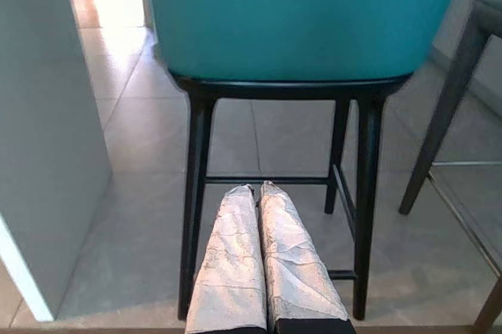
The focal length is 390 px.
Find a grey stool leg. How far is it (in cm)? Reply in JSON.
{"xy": [473, 39], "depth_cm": 83.8}
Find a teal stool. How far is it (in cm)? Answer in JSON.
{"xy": [336, 50], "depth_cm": 48.7}
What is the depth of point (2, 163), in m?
0.695
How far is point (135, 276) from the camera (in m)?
1.002
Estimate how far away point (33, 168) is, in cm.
81.0
